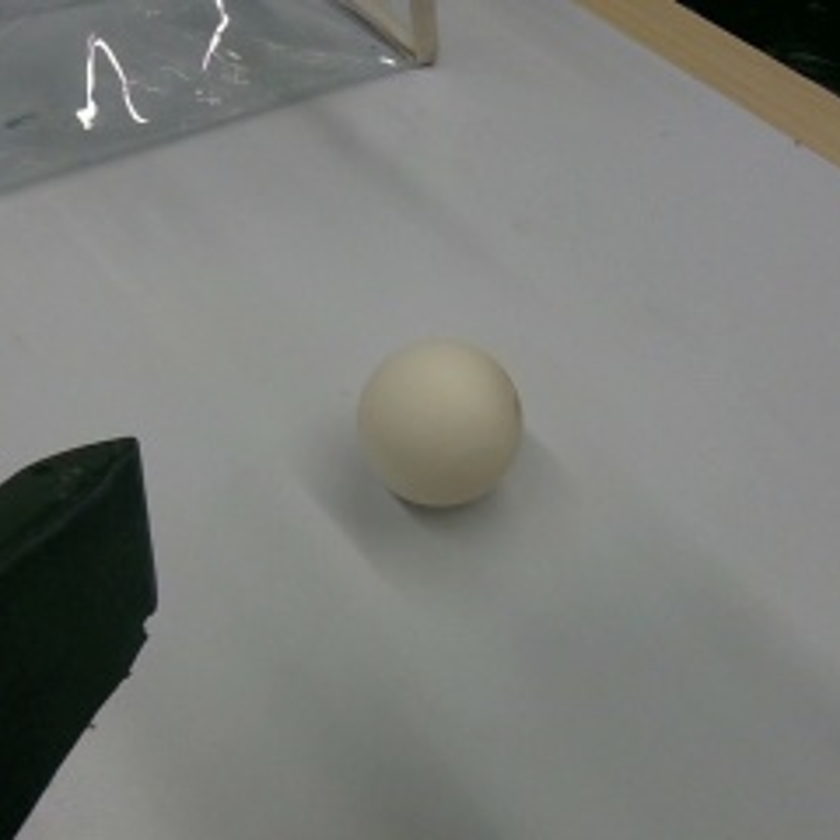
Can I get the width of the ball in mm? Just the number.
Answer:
38
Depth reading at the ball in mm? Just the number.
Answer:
167
